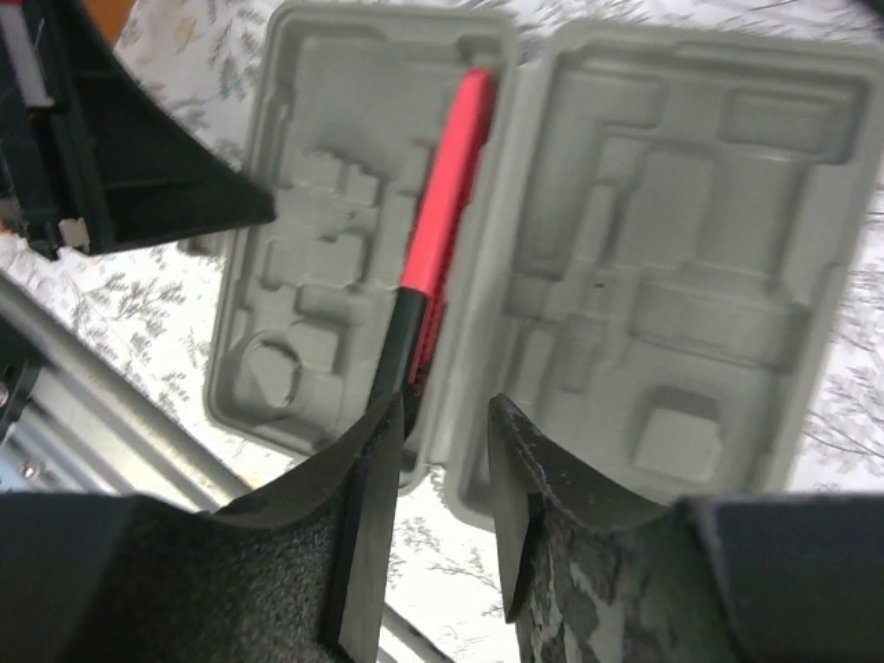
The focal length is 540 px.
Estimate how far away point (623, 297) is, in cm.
21.2
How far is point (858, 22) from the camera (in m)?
0.20
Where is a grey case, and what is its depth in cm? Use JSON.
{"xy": [660, 221], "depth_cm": 20.6}
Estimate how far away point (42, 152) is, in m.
0.18
